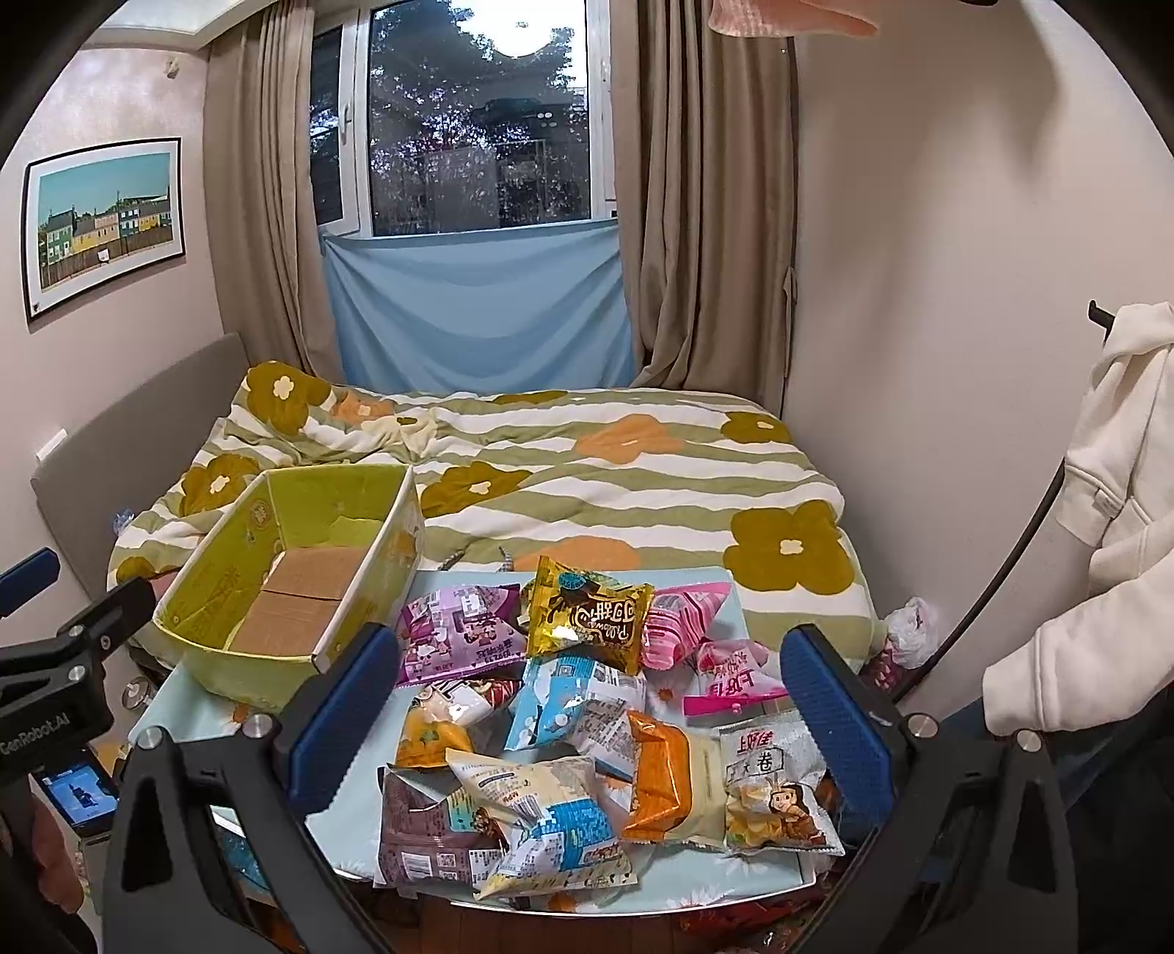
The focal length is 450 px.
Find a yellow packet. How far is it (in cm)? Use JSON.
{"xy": [577, 610], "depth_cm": 35.8}
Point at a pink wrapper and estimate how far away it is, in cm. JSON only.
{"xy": [679, 621], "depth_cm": 37.1}
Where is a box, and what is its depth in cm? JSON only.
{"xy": [295, 514], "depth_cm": 54.1}
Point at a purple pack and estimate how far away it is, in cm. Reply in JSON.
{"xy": [458, 630], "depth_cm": 37.1}
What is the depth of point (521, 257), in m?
1.389
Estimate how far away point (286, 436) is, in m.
1.068
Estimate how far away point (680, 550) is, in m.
0.797
